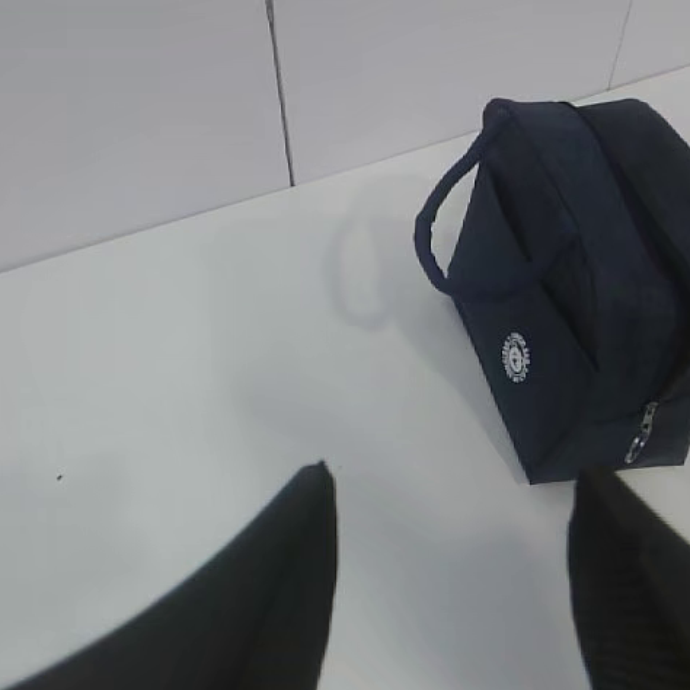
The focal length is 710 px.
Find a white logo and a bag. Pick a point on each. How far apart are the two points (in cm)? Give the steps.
White logo: pixel (516, 353), depth ≈ 48.0 cm
Bag: pixel (606, 280), depth ≈ 38.1 cm
Gap in the image plane ≈ 5.7 cm
Depth gap = 48.0 - 38.1 = 9.9 cm
Distance = √(gap in the image plane² + depth gap²) = √(5.7² + 9.9²) = 11.4 cm
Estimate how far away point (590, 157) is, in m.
0.425
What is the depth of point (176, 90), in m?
0.569
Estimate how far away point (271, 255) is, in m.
0.636
